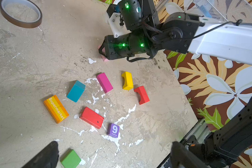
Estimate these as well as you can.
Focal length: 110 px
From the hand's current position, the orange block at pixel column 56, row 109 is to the left.
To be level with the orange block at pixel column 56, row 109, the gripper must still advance 151 mm.
